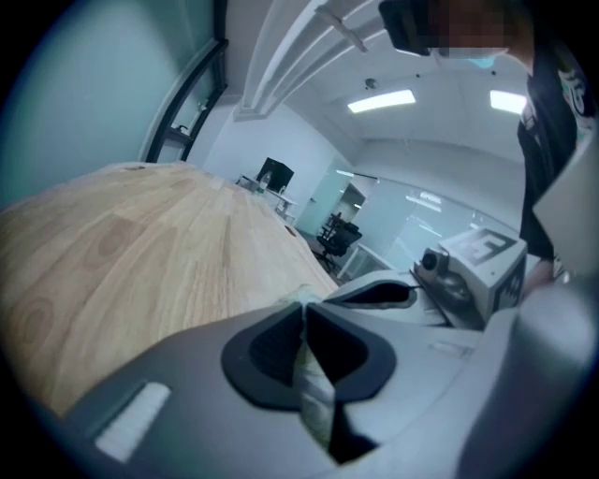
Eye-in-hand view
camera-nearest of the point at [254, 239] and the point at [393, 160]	the point at [254, 239]
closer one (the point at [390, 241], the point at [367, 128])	the point at [390, 241]
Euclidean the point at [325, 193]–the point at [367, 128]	7 ft
